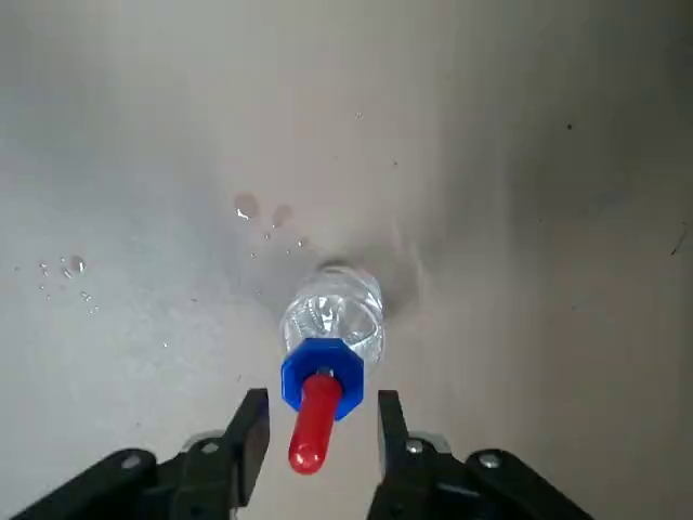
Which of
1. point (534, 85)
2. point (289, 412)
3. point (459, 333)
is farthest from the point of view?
point (289, 412)

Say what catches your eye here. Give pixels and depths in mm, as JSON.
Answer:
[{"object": "dropper bottle", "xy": [330, 337], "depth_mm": 188}]

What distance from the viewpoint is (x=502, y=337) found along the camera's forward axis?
27.4 cm

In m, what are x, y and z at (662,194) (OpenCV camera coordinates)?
(0.187, -0.040, 0.248)

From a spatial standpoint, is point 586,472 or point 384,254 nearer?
point 384,254

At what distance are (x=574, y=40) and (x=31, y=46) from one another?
0.320 metres

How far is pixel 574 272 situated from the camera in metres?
0.261

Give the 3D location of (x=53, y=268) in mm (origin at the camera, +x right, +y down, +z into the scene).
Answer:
(-202, 4, 285)

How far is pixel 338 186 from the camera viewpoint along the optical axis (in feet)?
0.852

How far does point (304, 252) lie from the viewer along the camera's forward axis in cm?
27.0

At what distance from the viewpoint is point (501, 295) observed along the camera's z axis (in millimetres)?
268

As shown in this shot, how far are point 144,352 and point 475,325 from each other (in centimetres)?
22.9

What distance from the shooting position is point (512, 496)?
87 millimetres

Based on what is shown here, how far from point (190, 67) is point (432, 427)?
282 millimetres

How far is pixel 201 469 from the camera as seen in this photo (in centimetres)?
9.7

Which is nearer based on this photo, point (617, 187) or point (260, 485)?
point (617, 187)

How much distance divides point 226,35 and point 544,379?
295 millimetres

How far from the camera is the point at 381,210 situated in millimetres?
261
